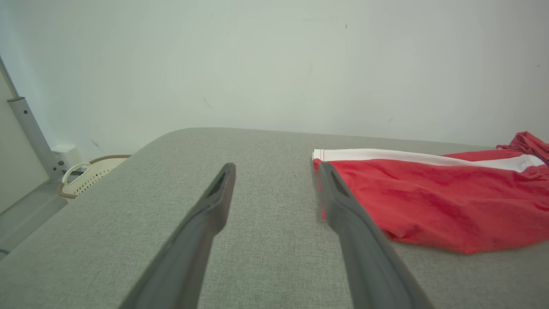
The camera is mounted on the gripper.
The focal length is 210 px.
### What's the range from the camera to point [427, 155]? Use a full sentence.
In camera coordinates, point [427, 155] has a depth of 27.2 centimetres.

### What's the range from the camera to point [411, 188]? Use a full sentence.
In camera coordinates, point [411, 188] has a depth of 23.4 centimetres.

### What's the range from the camera to point [103, 81]? Use a full sentence.
In camera coordinates, point [103, 81] has a depth of 62.3 centimetres.

### What's the range from the camera to point [261, 172]? Use a full sentence.
In camera coordinates, point [261, 172] has a depth of 31.0 centimetres.

### What's the range from the camera to point [112, 139]? Use a full sentence.
In camera coordinates, point [112, 139] has a depth of 69.7 centimetres.

### What's the range from the camera to point [243, 66]? Use a full sentence.
In camera coordinates, point [243, 66] has a depth of 57.0 centimetres.

### Camera distance of point [387, 66]? Use a full sentence.
From the viewpoint of this photo, point [387, 66] is 53.6 centimetres away.

### Please estimate how far point [427, 155] lies from point [387, 66]. Use a full sentence.
Measured in 3D, the distance from point [427, 155] to point [387, 66] is 35.9 centimetres.

